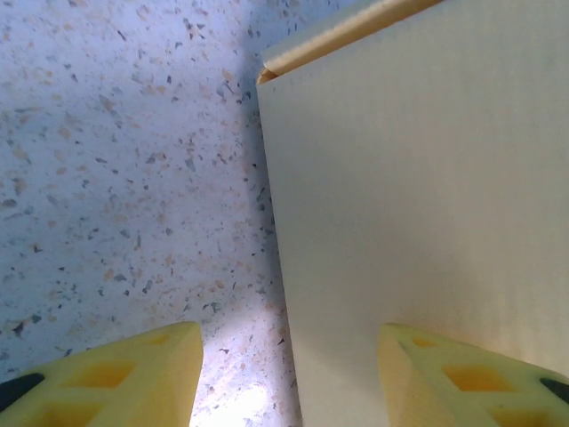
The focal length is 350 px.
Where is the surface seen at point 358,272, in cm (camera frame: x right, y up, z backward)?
(2.1, -1.7, -9.8)

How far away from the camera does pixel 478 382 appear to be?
0.070 m

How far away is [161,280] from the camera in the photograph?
0.346 ft

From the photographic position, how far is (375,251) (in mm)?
94

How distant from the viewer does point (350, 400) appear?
107 mm

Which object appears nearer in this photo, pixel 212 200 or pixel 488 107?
pixel 488 107

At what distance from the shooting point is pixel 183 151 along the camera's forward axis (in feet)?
0.363

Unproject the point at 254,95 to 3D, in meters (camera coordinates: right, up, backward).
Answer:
(-0.011, 0.042, -0.124)

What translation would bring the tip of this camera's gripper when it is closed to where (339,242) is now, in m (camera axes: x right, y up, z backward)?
(0.015, 0.026, -0.009)

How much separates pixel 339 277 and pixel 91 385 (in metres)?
0.067

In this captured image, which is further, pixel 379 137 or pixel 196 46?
pixel 196 46

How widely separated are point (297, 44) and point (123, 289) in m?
0.089

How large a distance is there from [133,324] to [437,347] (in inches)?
3.23

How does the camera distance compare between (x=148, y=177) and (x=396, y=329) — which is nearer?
(x=396, y=329)

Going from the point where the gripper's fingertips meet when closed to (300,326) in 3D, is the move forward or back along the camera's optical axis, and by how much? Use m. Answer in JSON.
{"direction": "forward", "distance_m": 0.025}

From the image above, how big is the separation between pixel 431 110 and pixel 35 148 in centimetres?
10.0

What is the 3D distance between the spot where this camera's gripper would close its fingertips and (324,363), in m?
0.028

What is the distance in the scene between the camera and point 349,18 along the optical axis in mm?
90

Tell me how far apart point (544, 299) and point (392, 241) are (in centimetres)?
3.3

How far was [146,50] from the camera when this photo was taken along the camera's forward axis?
0.348ft

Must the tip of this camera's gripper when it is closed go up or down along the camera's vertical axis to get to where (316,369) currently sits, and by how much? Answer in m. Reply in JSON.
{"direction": "down", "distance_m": 0.018}

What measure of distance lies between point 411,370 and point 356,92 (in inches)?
2.65

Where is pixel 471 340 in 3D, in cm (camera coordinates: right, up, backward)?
(4.3, -2.9, -7.9)

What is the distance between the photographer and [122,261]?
10.0cm

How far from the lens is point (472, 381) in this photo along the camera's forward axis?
70 mm
